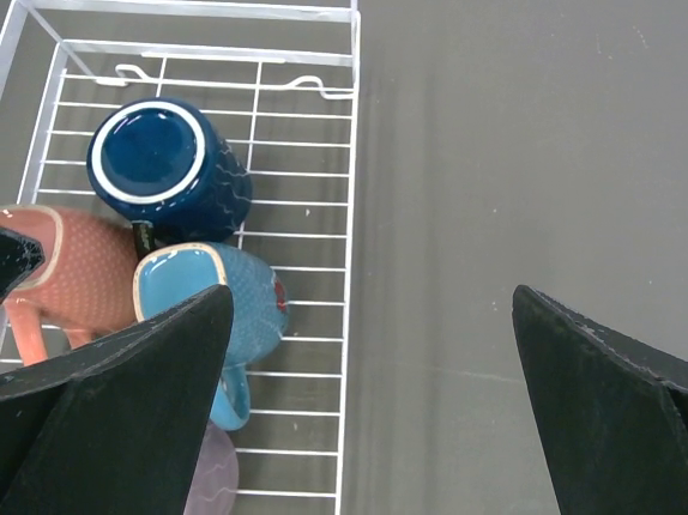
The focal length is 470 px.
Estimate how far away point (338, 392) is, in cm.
37.8
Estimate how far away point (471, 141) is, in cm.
44.5
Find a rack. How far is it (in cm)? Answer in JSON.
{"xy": [283, 107], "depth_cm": 44.8}
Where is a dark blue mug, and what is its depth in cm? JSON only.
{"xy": [163, 170], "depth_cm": 29.3}
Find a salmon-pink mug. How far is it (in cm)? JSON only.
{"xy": [78, 290], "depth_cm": 27.2}
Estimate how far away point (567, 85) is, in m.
0.467
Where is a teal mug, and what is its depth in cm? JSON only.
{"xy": [174, 272], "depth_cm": 25.2}
